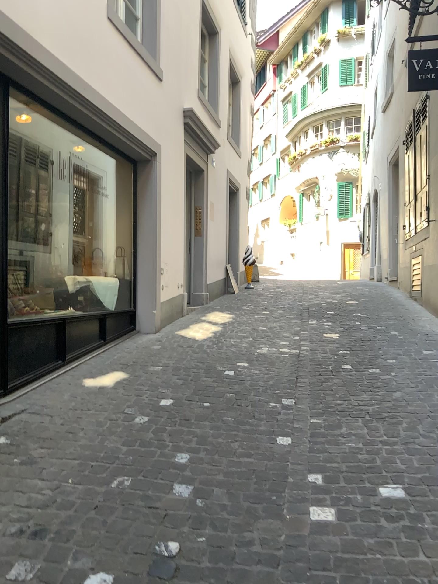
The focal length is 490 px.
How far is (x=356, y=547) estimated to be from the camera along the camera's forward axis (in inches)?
77.0

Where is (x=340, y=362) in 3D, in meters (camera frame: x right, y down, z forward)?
(1.10, 0.67, 4.48)

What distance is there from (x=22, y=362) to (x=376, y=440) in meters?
2.69

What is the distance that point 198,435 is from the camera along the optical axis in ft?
9.78

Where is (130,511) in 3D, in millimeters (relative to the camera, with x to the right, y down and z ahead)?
(-405, 995, 2197)

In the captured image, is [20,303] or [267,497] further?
[20,303]

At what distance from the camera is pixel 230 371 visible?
168 inches

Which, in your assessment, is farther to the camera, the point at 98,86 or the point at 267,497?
the point at 98,86

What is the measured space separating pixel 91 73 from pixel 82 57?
18 centimetres

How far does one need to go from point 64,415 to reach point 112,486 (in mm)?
996

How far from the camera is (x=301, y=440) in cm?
292

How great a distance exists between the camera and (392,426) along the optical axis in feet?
9.92

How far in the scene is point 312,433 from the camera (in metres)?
3.00

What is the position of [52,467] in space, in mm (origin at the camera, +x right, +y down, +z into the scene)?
(-878, 930, 2555)

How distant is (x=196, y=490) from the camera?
2379mm

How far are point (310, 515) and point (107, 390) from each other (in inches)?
80.5

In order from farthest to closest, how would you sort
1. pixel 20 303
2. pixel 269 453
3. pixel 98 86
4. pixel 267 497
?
pixel 98 86 > pixel 20 303 > pixel 269 453 > pixel 267 497

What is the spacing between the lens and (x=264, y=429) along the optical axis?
309 cm

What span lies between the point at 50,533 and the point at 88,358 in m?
2.69

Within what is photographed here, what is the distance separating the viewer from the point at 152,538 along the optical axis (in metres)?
2.01

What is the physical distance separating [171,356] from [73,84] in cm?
255

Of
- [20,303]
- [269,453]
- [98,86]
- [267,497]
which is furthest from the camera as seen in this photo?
[98,86]
